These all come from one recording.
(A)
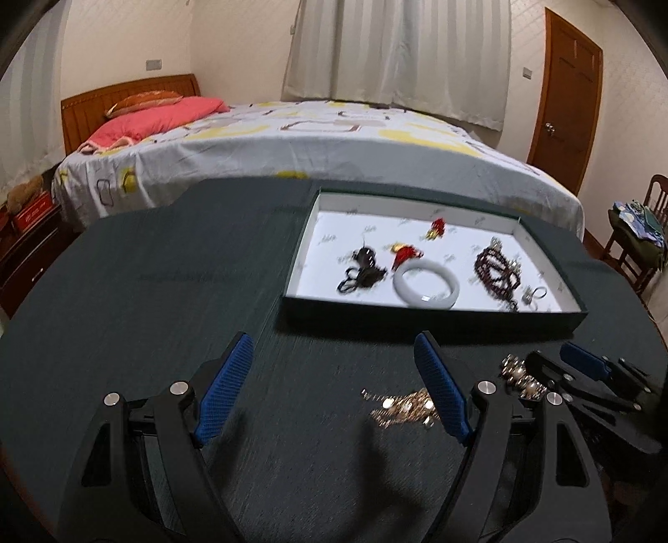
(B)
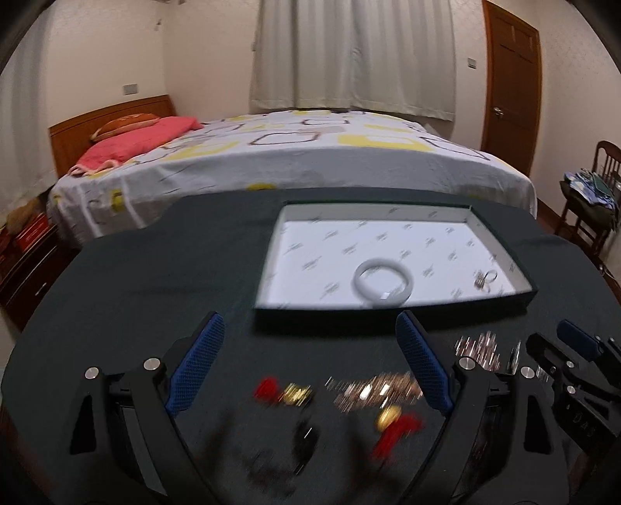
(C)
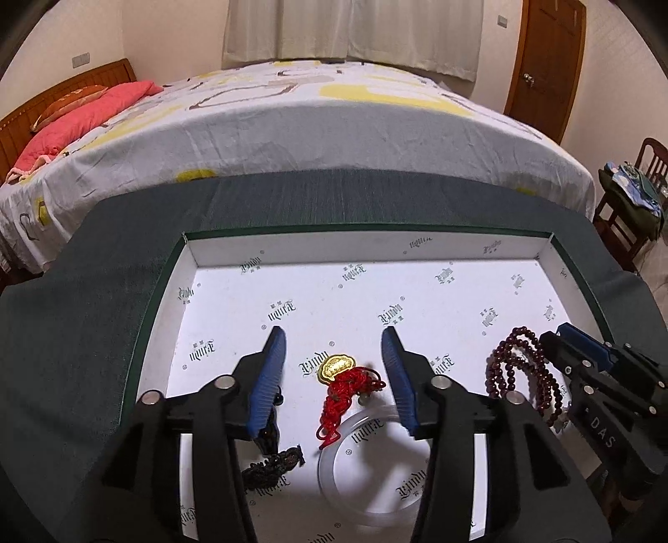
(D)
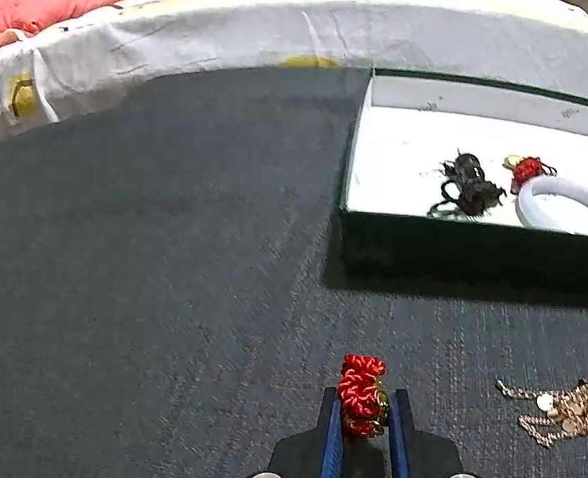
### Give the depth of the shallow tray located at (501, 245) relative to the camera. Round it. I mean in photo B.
Around 27 cm.

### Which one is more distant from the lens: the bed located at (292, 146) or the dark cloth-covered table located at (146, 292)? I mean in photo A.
The bed is deeper.

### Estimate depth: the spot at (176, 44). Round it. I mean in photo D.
It's roughly 57 cm from the lens.

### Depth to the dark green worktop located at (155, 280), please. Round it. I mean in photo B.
About 28 cm.

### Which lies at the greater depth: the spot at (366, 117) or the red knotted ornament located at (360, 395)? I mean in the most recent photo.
Looks like the spot at (366, 117).

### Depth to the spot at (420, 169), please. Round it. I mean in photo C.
34 cm, roughly.

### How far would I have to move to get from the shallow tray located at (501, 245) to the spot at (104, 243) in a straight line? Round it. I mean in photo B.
Roughly 71 cm in a straight line.

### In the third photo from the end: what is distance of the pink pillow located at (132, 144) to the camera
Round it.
Approximately 85 cm.

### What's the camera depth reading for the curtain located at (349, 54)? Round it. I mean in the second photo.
About 133 cm.

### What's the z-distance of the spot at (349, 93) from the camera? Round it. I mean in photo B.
I'd say 152 cm.

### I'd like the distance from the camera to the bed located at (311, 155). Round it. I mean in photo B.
Around 54 cm.

